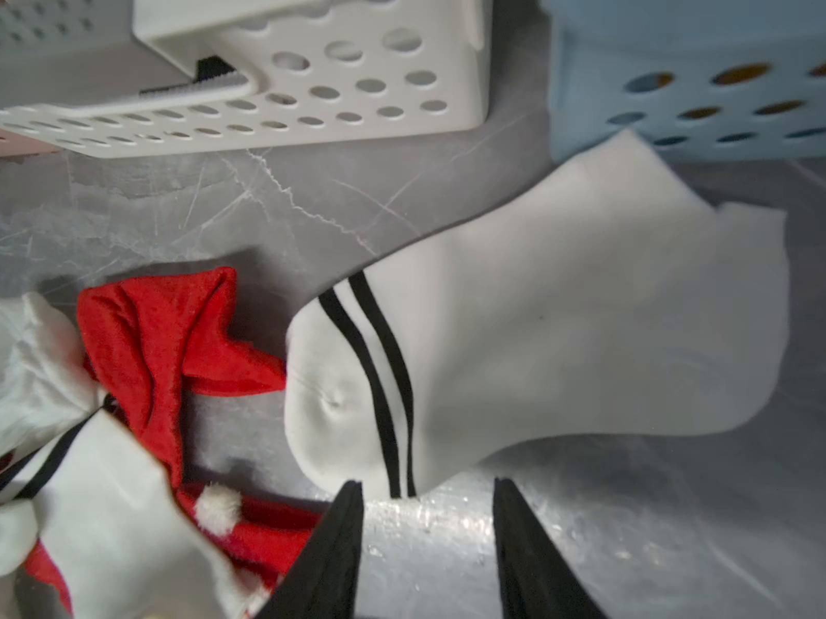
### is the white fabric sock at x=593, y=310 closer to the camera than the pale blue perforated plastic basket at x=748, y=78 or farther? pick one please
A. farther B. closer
A. farther

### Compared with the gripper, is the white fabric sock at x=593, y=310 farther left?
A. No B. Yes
A. No

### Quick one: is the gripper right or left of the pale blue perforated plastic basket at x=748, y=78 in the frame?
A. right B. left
B. left

